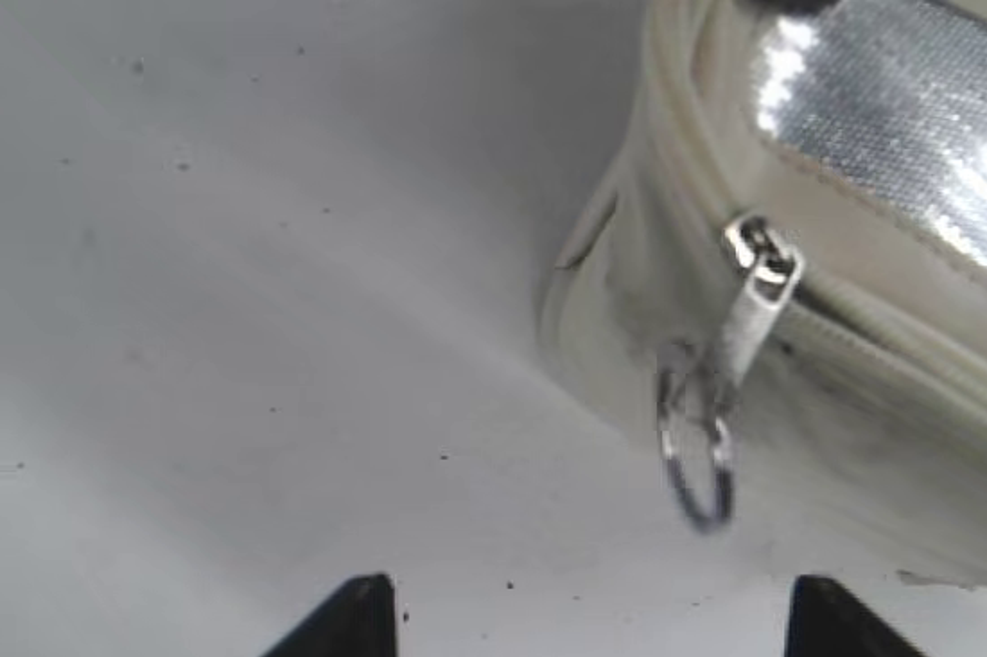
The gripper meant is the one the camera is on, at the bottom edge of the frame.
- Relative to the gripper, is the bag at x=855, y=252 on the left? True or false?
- false
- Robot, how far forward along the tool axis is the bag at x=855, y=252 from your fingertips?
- 2 cm
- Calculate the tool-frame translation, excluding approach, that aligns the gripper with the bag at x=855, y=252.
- right 4 cm and up 5 cm
